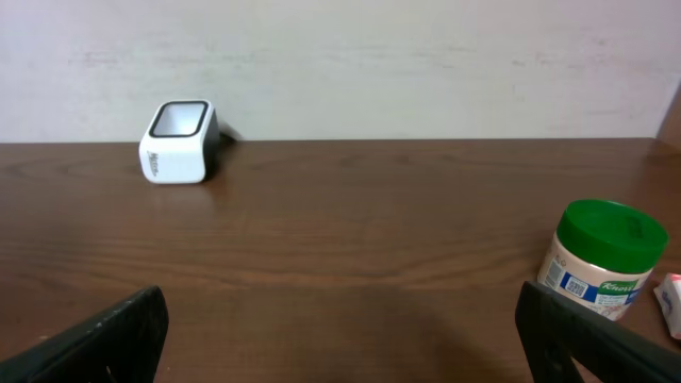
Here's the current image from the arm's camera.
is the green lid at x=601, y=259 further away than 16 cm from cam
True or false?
true
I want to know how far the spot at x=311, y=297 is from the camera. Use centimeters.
30.8
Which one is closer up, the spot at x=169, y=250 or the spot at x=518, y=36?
spot at x=169, y=250
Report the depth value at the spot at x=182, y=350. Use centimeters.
26.5
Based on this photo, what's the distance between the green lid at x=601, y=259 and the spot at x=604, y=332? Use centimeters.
23.8
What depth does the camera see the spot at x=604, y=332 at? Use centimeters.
6.7
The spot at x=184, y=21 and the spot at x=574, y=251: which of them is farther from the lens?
spot at x=184, y=21
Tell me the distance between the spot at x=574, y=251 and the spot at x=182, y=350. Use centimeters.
31.5
